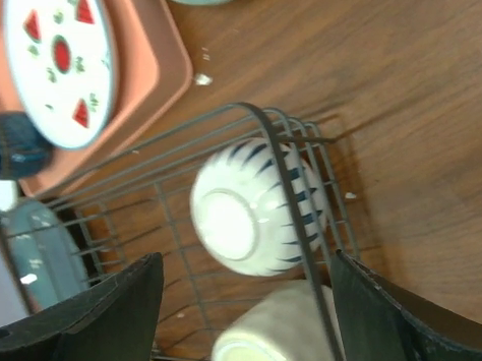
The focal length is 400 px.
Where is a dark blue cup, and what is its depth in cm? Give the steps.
Location: (15, 149)
Edge pixels: (11, 112), (21, 177)
Apparent span = √((21 - 11)² + (177 - 112)²) = 66 px
Real span ≈ 7.9 cm
Distance = focal length × real span / apparent span = 400 × 7.9 / 66 = 47.9 cm
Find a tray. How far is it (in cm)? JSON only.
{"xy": [156, 71], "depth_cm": 34.5}
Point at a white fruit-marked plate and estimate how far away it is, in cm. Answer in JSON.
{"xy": [61, 51], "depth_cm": 43.5}
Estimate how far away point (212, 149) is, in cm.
38.0
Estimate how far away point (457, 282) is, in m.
0.285
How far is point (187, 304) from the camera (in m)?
0.471
